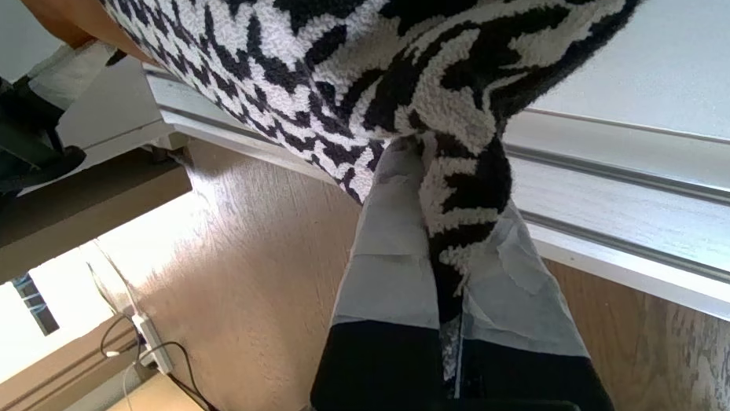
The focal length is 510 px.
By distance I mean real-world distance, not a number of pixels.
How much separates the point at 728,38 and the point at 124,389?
70.97 inches

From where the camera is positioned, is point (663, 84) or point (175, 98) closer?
point (663, 84)

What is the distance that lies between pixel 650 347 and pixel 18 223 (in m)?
0.694

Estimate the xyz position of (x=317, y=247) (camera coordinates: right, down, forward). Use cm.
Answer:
(-5.5, 4.8, 60.2)

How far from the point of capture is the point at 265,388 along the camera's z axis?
1.030 m

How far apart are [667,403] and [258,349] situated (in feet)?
2.364

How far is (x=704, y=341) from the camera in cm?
31.8

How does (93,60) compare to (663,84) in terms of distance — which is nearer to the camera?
(663,84)

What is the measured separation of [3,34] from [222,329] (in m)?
0.720

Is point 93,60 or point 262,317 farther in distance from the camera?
point 262,317

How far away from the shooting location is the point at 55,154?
1.252ft

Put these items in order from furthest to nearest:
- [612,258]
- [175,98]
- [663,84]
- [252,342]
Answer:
[252,342] → [175,98] → [612,258] → [663,84]

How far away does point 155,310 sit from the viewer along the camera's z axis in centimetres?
139.0

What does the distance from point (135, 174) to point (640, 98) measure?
2.230ft

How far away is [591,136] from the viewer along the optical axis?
231 mm

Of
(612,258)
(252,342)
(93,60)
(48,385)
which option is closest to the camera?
(612,258)

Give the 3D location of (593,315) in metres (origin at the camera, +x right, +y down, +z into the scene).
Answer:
(0.169, 0.081, 0.369)

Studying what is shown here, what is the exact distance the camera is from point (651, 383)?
1.197ft

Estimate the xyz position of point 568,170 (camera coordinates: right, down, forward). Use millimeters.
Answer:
(102, -18, 249)

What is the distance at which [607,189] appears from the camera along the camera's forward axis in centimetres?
24.0

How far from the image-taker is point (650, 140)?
21.3cm

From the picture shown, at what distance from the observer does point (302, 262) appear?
0.650m

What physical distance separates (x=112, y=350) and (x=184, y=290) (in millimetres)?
657
